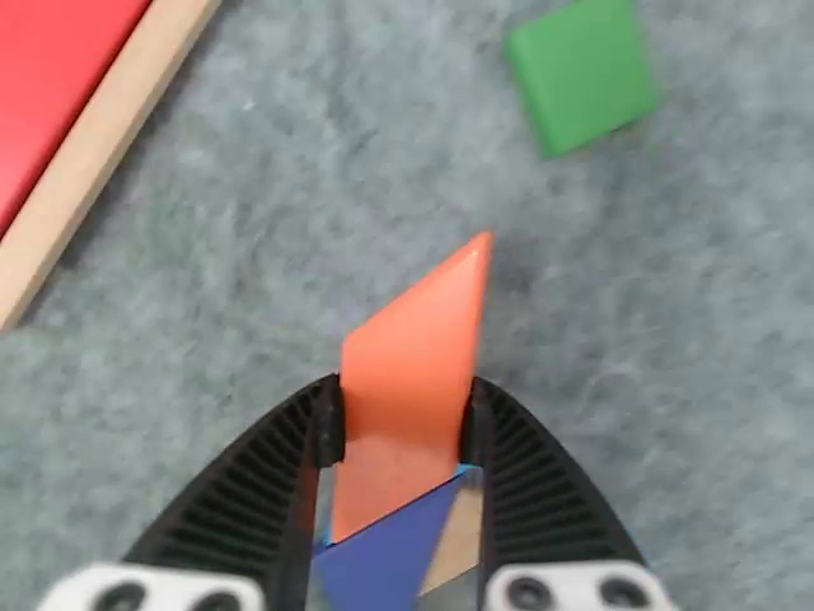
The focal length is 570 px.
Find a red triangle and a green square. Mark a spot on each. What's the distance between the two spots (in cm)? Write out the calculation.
Red triangle: at (51, 65), depth ≈ 13.0 cm
Green square: at (584, 75), depth ≈ 16.0 cm
Gap across the image ≈ 13.0 cm
Depth gap = 16.0 - 13.0 = 3.0 cm
Total distance = sqrt(gap across the image^2 + depth gap^2) = sqrt(13.0^2 + 3.0^2) = 13.3 cm
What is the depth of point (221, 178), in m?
0.150
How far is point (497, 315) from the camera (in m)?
0.172
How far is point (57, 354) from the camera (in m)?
0.148
